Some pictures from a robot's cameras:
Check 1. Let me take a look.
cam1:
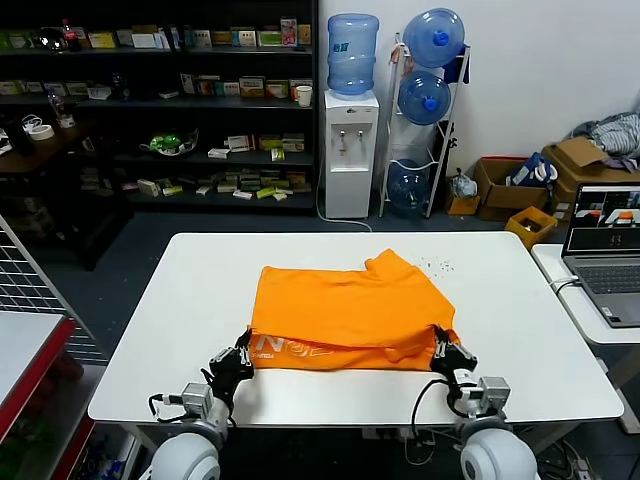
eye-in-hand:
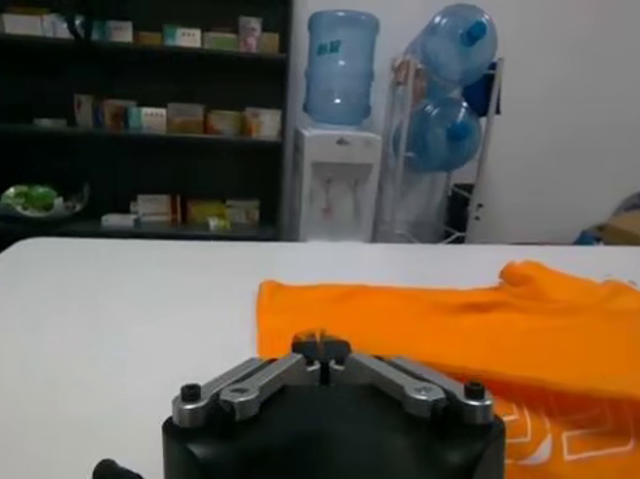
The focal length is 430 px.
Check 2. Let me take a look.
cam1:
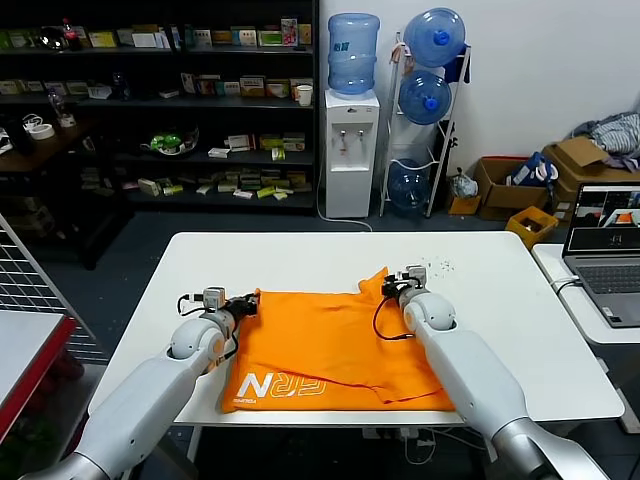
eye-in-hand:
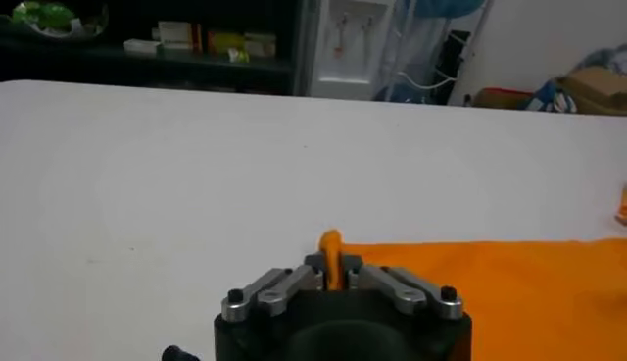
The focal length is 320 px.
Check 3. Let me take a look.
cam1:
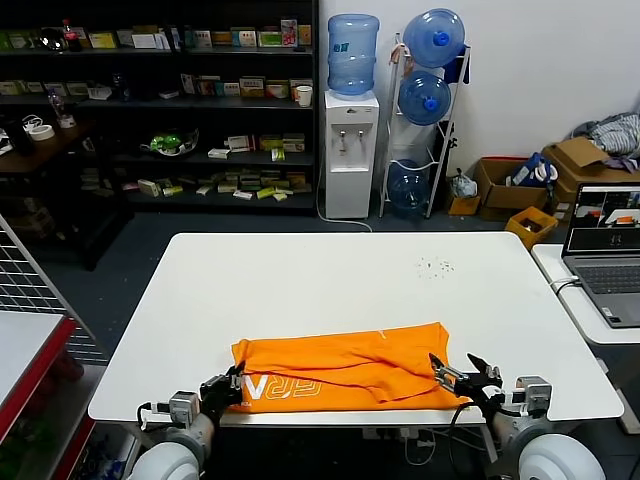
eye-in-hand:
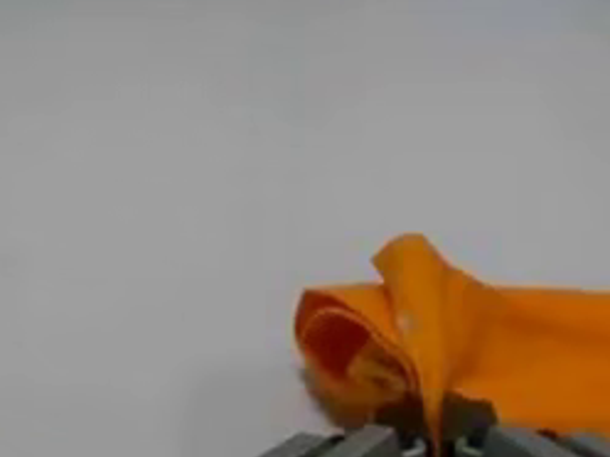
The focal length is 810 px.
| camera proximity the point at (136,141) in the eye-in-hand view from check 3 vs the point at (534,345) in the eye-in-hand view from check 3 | the point at (534,345) in the eye-in-hand view from check 3 |
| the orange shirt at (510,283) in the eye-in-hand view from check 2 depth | 25 centimetres |
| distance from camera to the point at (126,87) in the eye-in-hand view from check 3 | 44 centimetres |
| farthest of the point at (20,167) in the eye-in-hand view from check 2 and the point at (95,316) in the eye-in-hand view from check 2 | the point at (20,167) in the eye-in-hand view from check 2 |
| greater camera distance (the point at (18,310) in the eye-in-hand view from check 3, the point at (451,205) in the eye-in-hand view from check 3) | the point at (451,205) in the eye-in-hand view from check 3 |
